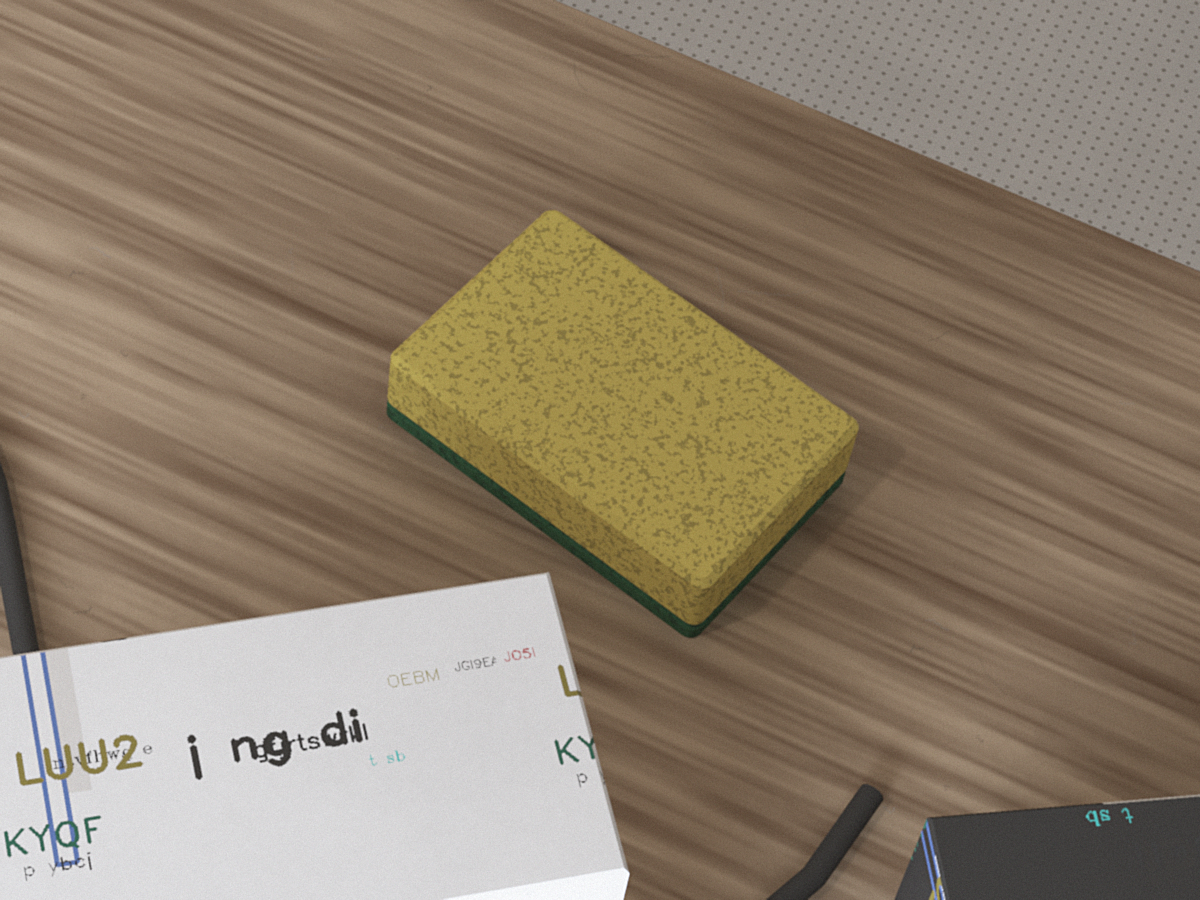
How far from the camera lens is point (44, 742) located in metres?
0.569

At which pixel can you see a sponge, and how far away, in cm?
[620,421], 85.0 cm

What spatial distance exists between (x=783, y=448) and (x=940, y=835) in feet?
0.551

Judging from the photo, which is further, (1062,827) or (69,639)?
(69,639)

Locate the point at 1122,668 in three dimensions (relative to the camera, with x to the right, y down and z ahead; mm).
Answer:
(139, 58, 857)

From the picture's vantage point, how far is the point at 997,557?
2.862ft

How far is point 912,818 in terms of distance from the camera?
2.710ft

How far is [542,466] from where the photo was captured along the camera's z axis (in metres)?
0.841

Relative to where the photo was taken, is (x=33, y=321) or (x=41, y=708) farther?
(x=33, y=321)

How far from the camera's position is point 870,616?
2.815 feet

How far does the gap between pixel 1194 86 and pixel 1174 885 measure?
113.9 cm

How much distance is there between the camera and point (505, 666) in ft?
1.925

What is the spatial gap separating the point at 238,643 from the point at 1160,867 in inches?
9.19

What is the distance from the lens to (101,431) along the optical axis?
2.842 ft

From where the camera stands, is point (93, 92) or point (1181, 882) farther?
point (93, 92)

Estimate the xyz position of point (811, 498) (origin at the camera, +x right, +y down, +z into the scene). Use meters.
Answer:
(0.056, 0.013, 0.860)

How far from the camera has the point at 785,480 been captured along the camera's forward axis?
2.772ft

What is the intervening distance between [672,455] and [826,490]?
1.92 inches
